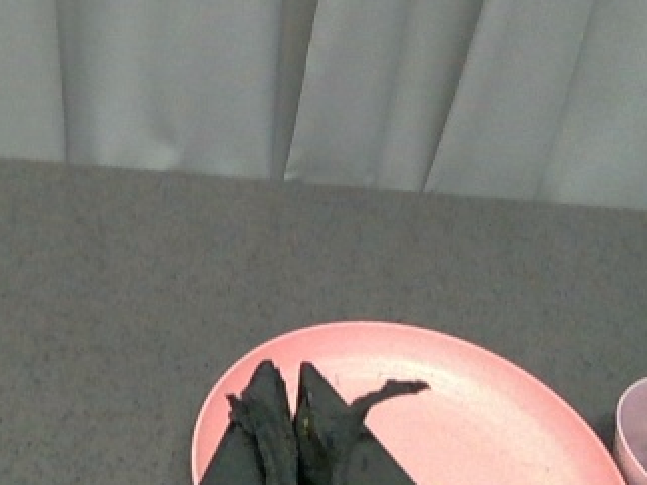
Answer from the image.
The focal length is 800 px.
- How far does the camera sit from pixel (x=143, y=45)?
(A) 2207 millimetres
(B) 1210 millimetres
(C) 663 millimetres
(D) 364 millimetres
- C
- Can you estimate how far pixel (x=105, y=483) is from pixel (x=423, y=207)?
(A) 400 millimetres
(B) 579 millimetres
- A
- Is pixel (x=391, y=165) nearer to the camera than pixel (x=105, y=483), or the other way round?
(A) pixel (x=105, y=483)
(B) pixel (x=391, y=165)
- A
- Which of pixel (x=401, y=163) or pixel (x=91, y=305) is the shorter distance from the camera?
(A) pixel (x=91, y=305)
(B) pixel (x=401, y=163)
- A
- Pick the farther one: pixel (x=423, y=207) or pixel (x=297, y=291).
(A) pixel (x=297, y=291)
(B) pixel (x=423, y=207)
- B
